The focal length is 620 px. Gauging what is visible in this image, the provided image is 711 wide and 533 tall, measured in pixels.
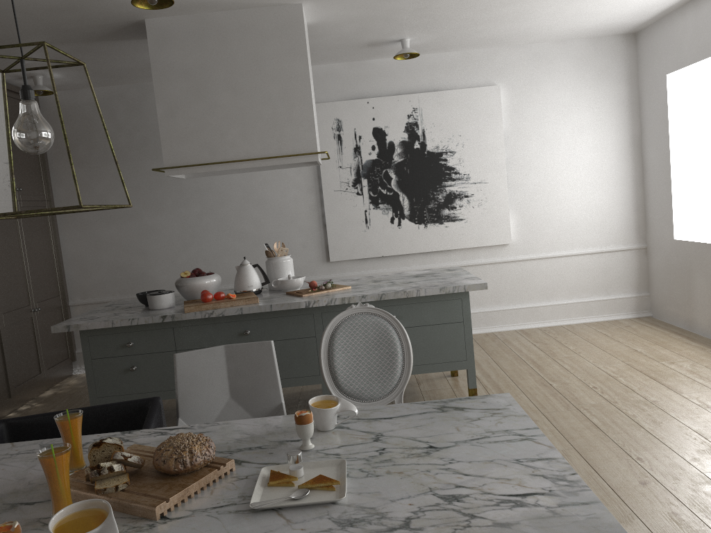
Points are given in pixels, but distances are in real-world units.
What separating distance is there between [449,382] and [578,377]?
79 centimetres

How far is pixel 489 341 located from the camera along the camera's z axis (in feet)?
16.4

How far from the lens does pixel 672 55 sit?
15.0 ft

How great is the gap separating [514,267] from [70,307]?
381cm

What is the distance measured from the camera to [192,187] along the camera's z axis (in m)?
5.18

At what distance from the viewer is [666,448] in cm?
273

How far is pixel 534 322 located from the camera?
530 centimetres

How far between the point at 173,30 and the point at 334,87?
71.4 inches

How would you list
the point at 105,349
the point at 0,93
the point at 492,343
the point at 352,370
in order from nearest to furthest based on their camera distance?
the point at 0,93, the point at 352,370, the point at 105,349, the point at 492,343

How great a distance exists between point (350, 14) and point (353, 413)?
2790 millimetres

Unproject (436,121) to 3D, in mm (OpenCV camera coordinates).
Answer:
(670, -1199, 5099)

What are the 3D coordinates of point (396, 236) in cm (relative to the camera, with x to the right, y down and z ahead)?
(35, -25, 519)

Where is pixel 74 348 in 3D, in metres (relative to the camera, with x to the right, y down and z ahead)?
(-2.41, 0.70, 5.28)

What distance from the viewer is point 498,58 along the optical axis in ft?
16.7

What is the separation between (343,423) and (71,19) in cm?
286

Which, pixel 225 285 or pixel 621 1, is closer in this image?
pixel 621 1

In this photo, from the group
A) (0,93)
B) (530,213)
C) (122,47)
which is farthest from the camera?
(530,213)

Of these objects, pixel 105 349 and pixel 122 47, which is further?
pixel 122 47

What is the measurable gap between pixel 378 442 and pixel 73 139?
4.50 m

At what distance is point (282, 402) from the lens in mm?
2294

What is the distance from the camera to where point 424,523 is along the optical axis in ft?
3.97

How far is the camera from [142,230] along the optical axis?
5205mm

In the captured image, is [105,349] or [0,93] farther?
[105,349]
